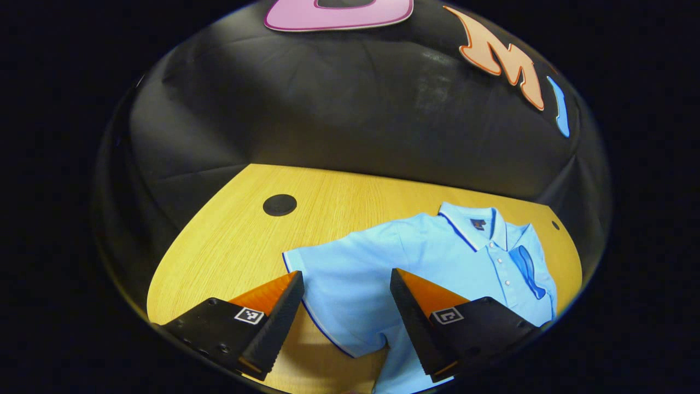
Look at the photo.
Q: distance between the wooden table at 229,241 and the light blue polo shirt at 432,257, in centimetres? 24.0
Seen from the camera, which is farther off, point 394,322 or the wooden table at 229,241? wooden table at 229,241
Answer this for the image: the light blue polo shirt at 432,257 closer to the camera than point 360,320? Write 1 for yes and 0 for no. 0
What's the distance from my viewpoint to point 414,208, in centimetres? 26.0
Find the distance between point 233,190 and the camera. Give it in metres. 0.242
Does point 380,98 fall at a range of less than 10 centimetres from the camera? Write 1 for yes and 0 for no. 0
